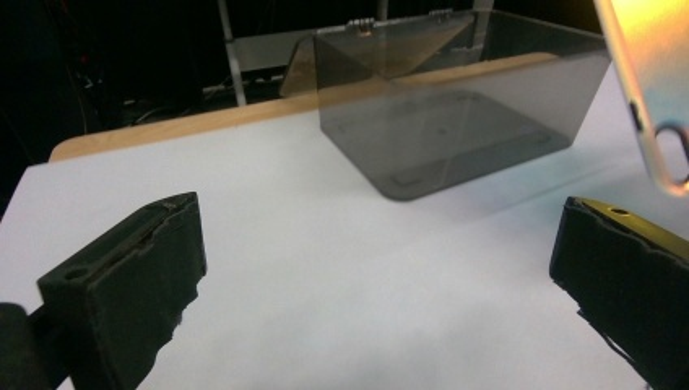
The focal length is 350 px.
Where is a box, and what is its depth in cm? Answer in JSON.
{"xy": [457, 90], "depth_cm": 24.7}
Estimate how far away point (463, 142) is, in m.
0.28
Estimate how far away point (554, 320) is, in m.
0.20
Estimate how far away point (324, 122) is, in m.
0.37
